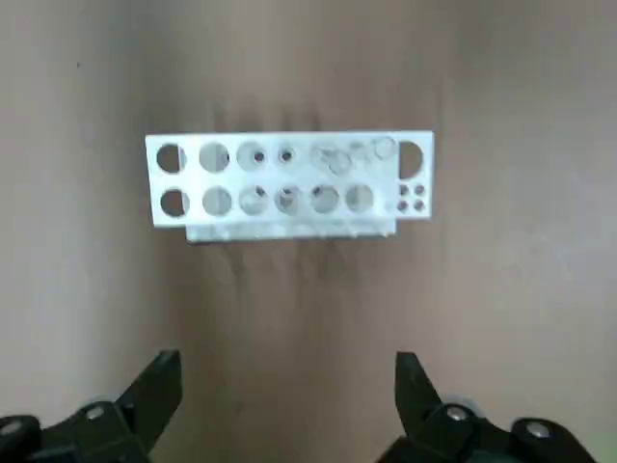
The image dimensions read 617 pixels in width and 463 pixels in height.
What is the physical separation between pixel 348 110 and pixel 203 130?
5.71 inches

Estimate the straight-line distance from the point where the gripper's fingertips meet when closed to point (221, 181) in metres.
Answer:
0.170

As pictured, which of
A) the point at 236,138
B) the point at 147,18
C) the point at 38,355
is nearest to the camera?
the point at 236,138

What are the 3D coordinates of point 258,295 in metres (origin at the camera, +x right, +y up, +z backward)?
(-0.056, -0.064, -0.406)

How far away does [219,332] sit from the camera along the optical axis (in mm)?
411

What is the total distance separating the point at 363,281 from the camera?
0.411m

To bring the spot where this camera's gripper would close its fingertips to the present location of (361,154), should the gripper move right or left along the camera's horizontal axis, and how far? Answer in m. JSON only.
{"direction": "right", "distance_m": 0.048}

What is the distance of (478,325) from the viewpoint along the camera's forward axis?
431mm

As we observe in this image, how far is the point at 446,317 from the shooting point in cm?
42.6

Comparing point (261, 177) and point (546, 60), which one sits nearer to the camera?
point (261, 177)

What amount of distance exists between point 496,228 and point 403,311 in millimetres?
137

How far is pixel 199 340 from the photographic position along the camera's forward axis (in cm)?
41.1

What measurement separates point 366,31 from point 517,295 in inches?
13.01

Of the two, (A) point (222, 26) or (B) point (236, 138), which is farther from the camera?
(A) point (222, 26)

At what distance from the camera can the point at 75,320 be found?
1.304 feet

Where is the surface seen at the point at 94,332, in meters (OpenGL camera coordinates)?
(-0.233, -0.103, -0.401)

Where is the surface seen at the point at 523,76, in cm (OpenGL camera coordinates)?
(21.7, 16.3, -37.8)

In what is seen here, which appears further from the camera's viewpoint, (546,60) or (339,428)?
(339,428)

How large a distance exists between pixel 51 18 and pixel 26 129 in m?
0.104

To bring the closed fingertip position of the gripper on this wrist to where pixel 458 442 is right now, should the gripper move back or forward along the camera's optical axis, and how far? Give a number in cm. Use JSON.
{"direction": "back", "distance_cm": 7.1}

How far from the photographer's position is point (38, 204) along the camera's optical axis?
37.2cm

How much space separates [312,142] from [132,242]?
224 mm

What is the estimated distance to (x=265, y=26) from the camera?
35.3 cm

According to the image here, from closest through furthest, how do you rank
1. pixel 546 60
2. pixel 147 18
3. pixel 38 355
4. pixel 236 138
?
pixel 236 138
pixel 147 18
pixel 546 60
pixel 38 355

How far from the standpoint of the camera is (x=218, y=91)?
14.24 inches

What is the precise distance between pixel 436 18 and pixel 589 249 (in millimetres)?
305

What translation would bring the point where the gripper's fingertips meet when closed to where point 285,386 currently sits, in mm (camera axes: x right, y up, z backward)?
(-20, -121, -273)
